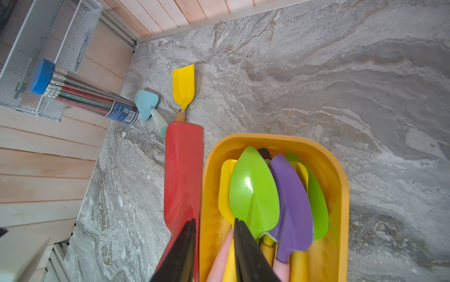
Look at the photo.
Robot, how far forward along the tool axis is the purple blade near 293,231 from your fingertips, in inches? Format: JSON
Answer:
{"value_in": 2.0}
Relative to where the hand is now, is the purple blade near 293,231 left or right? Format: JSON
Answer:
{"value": "right"}
